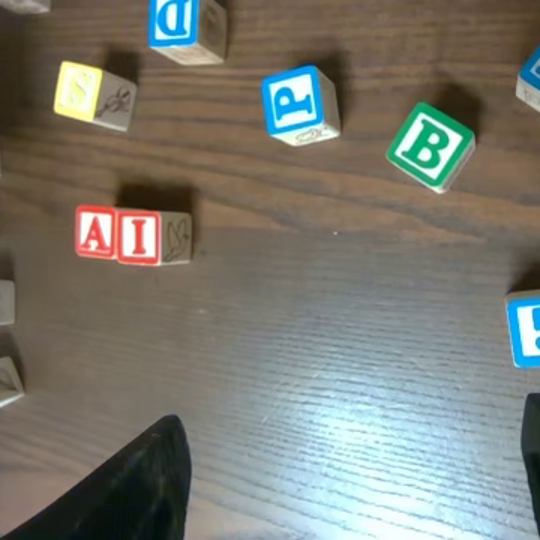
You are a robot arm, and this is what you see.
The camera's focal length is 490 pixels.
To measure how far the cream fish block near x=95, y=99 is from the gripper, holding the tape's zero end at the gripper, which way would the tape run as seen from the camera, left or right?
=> Left.
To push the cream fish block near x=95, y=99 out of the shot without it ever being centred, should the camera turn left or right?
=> Right.
